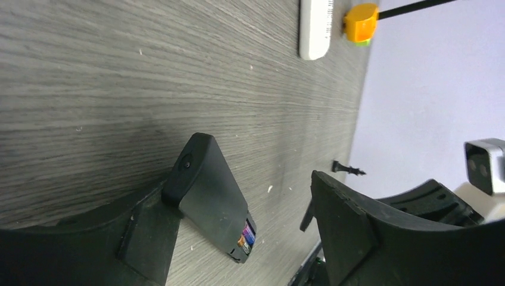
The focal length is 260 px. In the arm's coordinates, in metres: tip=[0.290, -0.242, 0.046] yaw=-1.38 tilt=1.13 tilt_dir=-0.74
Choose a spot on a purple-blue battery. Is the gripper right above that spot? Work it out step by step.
Purple-blue battery: pixel (248, 233)
Going straight down, the gripper lands at: (201, 164)
Offset right in the picture ≈ 0.034 m
Offset up in the picture ≈ -0.069 m
Picture right, in the arm's axes = (cos(yaw), sin(yaw)) = (cos(-1.38), sin(-1.38)) = (0.190, -0.982)
Picture up, in the arm's axes = (-sin(yaw), cos(yaw)) = (0.982, 0.190)
Move = offset right · picture right + offset up · picture up = 0.034 · (0.190, -0.982) + (-0.069) · (0.982, 0.190) = (-0.061, -0.046) m
Goal = tip + move = (0.290, -0.242) + (-0.061, -0.046) = (0.229, -0.288) m
Distance to move = √((-0.061)² + (-0.046)²) = 0.076 m
Lined up (within 0.02 m)? 0.076 ≥ 0.02, so no
